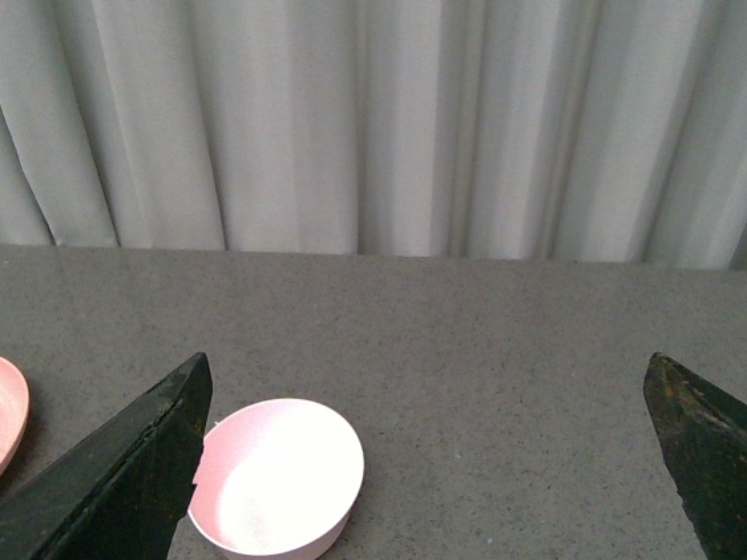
Quick check: fingertips to the bowl seen at (281, 472), along the approach axis, how far? 191 mm forward.
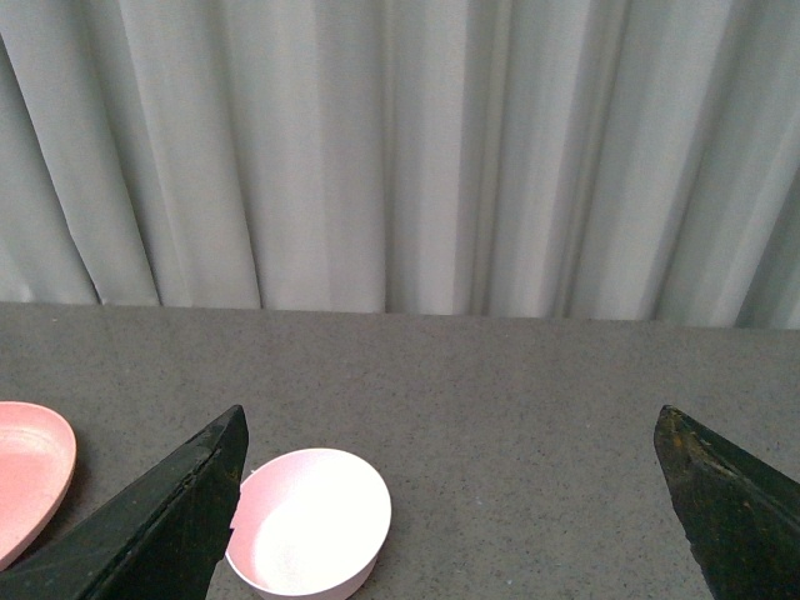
Quick check: fingertips to the bowl seen at (313, 518), along the approach axis, how far? 191 mm forward.
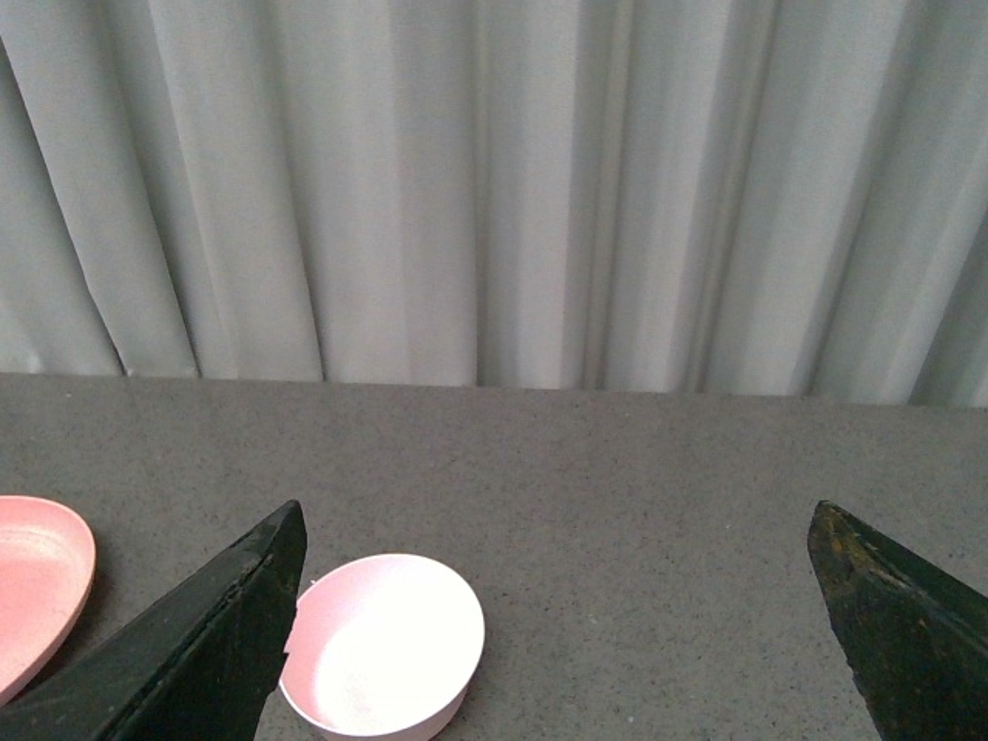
Quick check: fingertips to the bowl seen at (386, 641), along the approach axis, how far? 190 mm forward.
